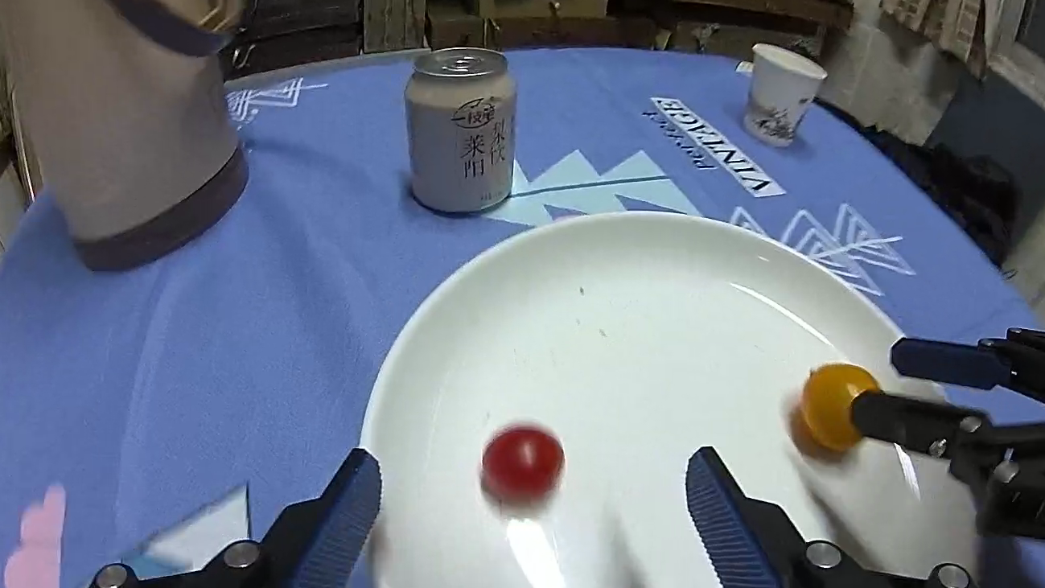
depth check: the tall beige thermos jug at (128,171) vs the paper cup at (784,80), which is farther
The paper cup, I'd say.
depth check: the small red tomato at (521,458) vs the can at (458,95), which is farther
The can, I'd say.
How wide is the small red tomato at (521,458) where the fingers would close on it?
roughly 27 mm
